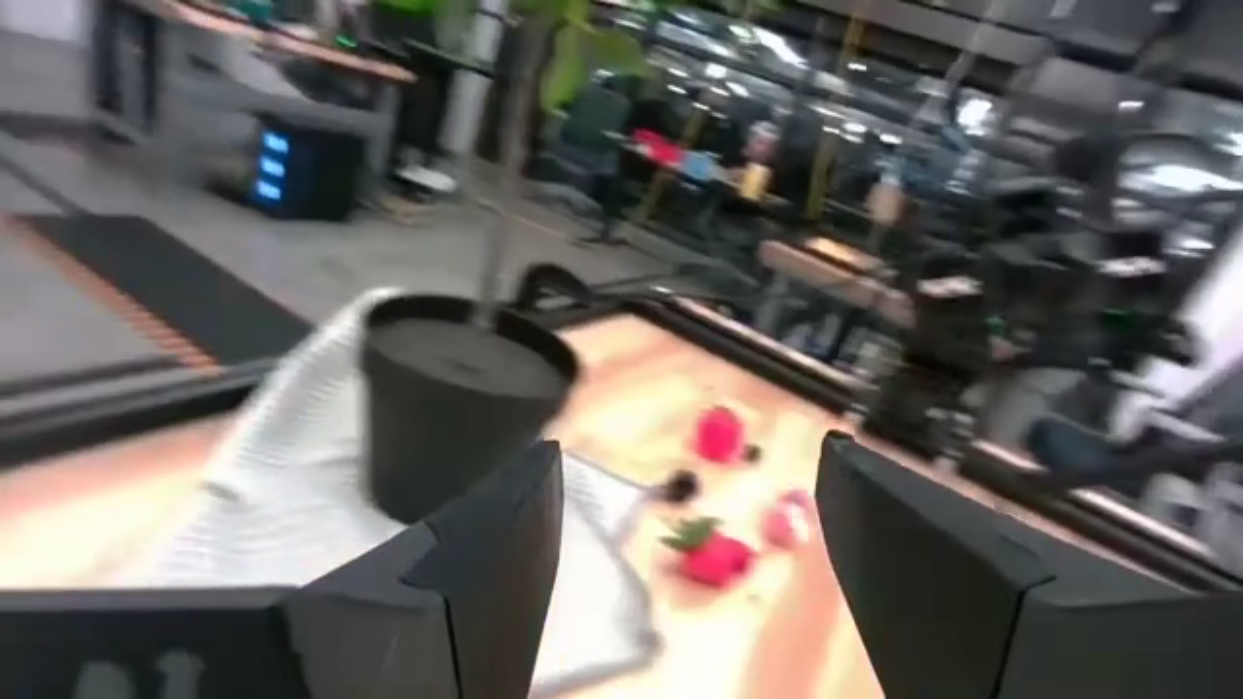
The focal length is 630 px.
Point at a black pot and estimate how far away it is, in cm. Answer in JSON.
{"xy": [459, 420], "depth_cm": 30.0}
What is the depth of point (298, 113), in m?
2.992
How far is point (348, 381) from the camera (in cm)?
42.5
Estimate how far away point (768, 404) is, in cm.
69.7
